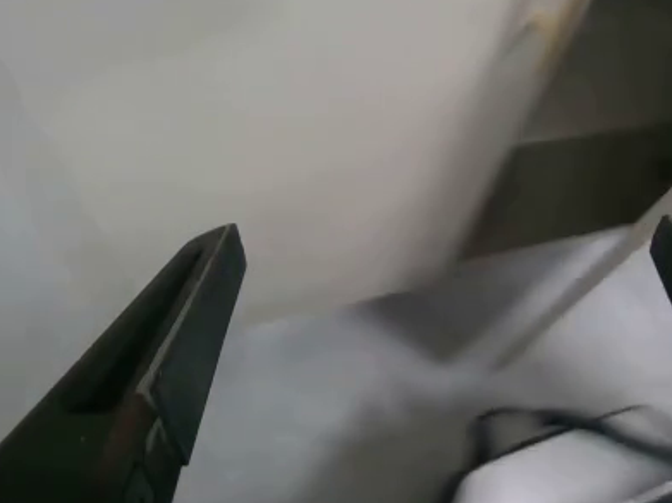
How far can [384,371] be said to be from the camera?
0.841m

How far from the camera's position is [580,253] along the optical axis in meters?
0.967

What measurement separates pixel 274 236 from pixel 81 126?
0.714 feet

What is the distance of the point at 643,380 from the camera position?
85.8 cm

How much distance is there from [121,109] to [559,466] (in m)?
0.556

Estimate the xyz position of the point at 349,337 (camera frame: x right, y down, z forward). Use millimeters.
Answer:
(23, 132, 861)

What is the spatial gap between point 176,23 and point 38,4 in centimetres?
6.0

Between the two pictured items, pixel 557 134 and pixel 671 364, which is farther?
pixel 671 364

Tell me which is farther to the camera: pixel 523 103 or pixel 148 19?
pixel 523 103

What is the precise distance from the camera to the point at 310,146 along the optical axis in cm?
42.9

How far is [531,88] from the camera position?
45.3cm

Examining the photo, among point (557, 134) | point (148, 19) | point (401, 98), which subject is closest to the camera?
point (148, 19)

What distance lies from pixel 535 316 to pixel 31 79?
793 mm

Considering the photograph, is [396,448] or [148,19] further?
[396,448]

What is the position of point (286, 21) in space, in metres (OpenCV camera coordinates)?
(-0.027, -0.129, 0.321)

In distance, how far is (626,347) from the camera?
2.901 feet

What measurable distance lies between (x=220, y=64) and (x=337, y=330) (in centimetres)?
58.2

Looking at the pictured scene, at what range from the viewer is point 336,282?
683mm

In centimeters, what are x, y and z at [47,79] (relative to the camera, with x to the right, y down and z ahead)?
(-14.9, -8.9, 31.1)

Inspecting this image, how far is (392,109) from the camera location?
41.9 cm

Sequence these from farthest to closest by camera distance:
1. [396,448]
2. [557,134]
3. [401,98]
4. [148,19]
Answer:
[396,448]
[557,134]
[401,98]
[148,19]

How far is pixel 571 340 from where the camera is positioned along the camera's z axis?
0.884m

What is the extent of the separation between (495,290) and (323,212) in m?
0.497
